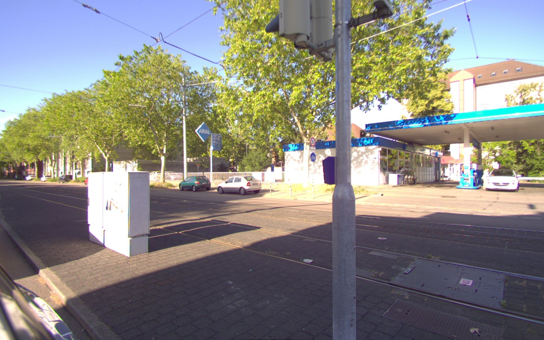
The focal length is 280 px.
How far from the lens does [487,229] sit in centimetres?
659

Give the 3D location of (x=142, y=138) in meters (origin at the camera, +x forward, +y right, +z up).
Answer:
(31.74, -14.10, 3.31)

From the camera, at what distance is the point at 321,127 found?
2046 centimetres

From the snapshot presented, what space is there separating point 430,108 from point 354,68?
183ft

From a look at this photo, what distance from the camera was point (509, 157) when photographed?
3970cm

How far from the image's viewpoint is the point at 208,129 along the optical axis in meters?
31.1

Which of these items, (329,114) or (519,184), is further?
(329,114)

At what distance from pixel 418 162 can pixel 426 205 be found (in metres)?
21.3

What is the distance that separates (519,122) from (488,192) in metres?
6.00

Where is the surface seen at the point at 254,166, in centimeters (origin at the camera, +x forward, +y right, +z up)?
(3270, -161, 31)

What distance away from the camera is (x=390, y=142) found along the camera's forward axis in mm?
24545

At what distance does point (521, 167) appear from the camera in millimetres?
41629

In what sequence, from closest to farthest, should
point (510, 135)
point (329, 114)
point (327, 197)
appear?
point (327, 197) < point (329, 114) < point (510, 135)

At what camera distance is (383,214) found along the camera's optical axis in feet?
30.6

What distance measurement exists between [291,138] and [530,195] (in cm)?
4981

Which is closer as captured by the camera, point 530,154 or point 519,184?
point 519,184

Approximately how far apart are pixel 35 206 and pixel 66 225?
7.08 meters

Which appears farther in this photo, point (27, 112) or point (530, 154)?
point (27, 112)

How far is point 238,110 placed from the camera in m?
21.1

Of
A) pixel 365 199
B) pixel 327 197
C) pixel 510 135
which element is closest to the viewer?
pixel 365 199

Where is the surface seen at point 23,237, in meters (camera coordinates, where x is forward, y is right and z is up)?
(6.41, -5.53, -1.50)

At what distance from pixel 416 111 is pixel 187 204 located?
47.7 m

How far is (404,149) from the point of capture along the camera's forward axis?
27.6 meters
